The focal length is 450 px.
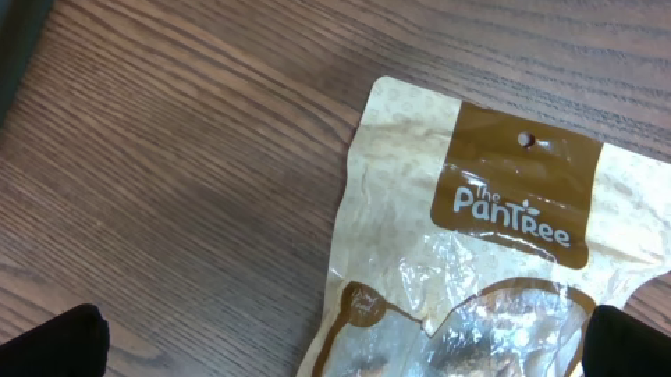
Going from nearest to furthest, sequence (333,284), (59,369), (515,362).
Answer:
(59,369), (515,362), (333,284)

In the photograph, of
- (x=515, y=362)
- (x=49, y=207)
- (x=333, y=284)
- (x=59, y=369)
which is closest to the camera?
(x=59, y=369)

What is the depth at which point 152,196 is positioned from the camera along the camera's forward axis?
242mm

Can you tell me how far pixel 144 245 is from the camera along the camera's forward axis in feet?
0.80

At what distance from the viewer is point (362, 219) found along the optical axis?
0.707 feet

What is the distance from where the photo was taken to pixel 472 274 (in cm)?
20.0

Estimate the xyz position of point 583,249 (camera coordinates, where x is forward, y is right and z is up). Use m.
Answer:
(0.197, 0.109, -0.027)

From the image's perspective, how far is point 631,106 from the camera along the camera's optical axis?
8.36 inches

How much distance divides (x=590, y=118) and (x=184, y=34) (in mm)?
209

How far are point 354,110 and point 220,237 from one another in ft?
0.32

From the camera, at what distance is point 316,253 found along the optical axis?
23.4 centimetres

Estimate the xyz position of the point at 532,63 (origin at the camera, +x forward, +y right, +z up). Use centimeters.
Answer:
(21.6, 9.6, 6.1)

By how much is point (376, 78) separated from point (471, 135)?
2.14 inches

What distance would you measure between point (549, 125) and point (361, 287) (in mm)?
120

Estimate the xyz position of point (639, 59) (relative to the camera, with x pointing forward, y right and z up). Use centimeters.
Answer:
(21.1, 14.5, 6.2)

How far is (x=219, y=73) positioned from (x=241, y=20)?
0.097 feet

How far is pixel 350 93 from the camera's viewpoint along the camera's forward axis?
0.23 metres

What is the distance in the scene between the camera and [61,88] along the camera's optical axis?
24.4cm

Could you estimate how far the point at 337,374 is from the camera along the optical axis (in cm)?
21.6

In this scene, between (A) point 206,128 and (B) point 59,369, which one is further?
(A) point 206,128

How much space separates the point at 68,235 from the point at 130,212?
0.128ft

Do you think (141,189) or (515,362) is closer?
(515,362)

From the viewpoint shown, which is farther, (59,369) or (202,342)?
(202,342)
